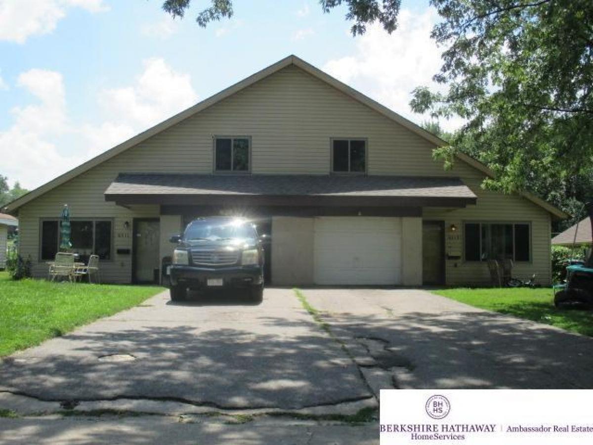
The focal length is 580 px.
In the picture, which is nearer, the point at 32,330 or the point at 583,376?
the point at 583,376

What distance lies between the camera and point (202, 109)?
68.7 feet

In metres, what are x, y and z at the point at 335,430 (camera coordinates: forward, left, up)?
(4.56, -0.31, -1.64)

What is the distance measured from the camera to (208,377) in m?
6.02

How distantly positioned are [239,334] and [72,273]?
12120 millimetres

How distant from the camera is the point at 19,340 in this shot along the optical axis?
24.5 ft

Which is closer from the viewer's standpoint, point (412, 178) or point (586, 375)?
point (586, 375)

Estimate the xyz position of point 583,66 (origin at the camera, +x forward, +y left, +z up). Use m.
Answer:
(12.74, -6.32, 3.43)

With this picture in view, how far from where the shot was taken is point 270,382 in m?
5.83

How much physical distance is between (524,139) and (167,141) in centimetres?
1211

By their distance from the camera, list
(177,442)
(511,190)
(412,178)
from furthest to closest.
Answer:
(412,178) → (511,190) → (177,442)

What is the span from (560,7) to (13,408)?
1102cm

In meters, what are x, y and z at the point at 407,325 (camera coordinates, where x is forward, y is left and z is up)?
(10.03, -1.93, -1.79)

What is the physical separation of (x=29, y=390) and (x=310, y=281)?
14529 millimetres

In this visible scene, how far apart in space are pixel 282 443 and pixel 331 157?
57.7ft

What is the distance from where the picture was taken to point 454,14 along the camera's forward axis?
1326 centimetres

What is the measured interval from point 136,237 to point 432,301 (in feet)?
37.6

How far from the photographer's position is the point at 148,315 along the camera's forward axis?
10906 millimetres

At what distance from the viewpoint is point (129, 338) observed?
26.8 ft

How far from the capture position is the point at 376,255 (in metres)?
20.0

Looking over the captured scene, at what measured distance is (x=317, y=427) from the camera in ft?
15.1

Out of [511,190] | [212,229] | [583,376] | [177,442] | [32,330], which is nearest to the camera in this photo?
[177,442]

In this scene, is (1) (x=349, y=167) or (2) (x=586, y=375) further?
(1) (x=349, y=167)
